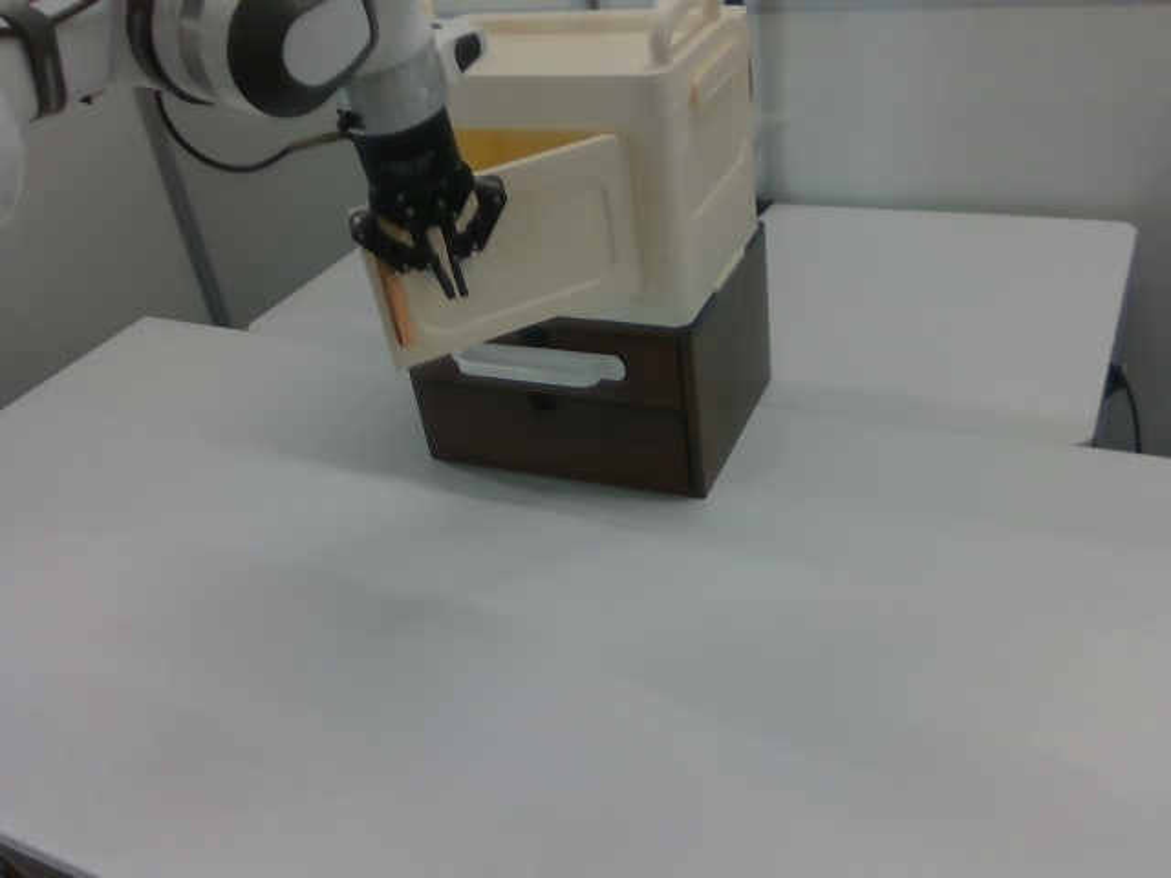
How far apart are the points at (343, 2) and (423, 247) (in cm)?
24.2
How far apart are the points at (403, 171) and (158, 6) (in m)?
0.202
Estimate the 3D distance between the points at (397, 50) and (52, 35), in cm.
21.6
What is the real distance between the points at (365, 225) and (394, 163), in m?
0.082
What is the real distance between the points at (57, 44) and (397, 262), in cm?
30.4
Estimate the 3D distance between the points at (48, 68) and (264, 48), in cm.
13.4
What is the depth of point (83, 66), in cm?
70.1
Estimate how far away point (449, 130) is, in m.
0.844
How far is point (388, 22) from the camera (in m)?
0.753
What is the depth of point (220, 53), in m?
0.676
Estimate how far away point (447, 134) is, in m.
0.841
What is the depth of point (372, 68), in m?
0.767
